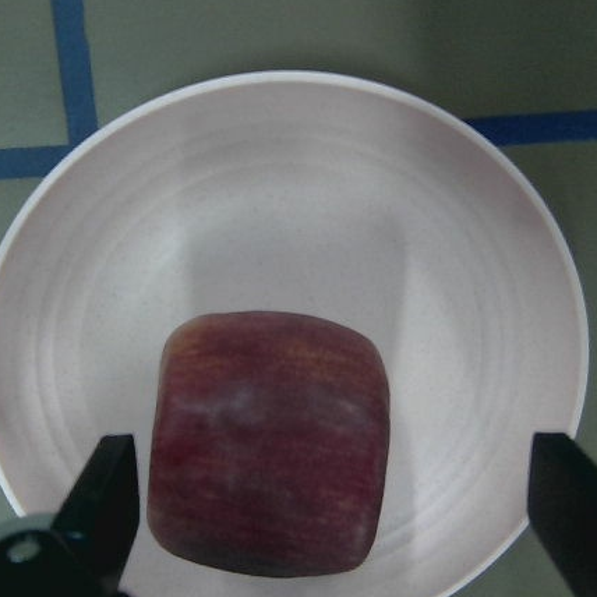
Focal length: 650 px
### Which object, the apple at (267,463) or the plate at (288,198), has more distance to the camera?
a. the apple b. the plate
b

